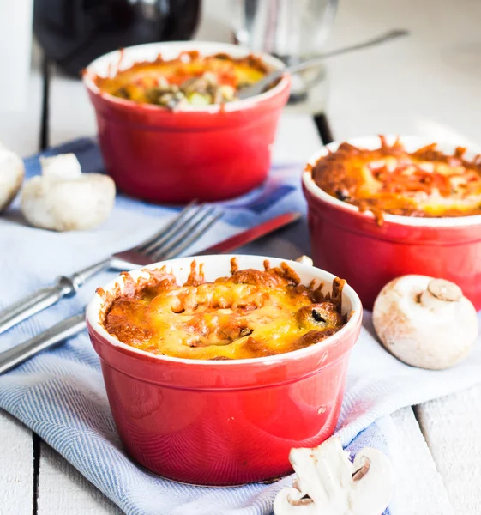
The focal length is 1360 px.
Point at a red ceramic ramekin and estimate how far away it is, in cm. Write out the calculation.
Location: (225, 394)
Edge pixels: (112, 407), (344, 381)
Size in pixels = √((344 − 112)² + (407 − 381)²) = 233 px
True size ≈ 8.4 cm
Depth = focal length × true size ÷ size in pixels = 1360 × 8.4 ÷ 233 = 49.0 cm
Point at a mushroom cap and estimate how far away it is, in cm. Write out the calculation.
Location: (425, 321)
Edge pixels: (376, 299), (473, 343)
Size in pixels = √((473 − 376)² + (343 − 299)²) = 107 px
True size ≈ 4.5 cm
Depth = focal length × true size ÷ size in pixels = 1360 × 4.5 ÷ 107 = 57.2 cm
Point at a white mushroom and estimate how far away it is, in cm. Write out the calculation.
Location: (337, 482)
Edge pixels: (277, 494), (393, 476)
Size in pixels = √((393 − 277)² + (494 − 476)²) = 117 px
True size ≈ 4.0 cm
Depth = focal length × true size ÷ size in pixels = 1360 × 4.0 ÷ 117 = 46.5 cm
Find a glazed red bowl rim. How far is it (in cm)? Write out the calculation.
Location: (186, 262)
Edge pixels: (86, 316), (361, 308)
Size in pixels = √((361 − 86)² + (316 − 308)²) = 275 px
True size ≈ 10.4 cm
Depth = focal length × true size ÷ size in pixels = 1360 × 10.4 ÷ 275 = 51.4 cm
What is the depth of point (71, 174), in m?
0.691
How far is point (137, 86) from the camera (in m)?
0.749
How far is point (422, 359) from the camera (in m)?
0.580
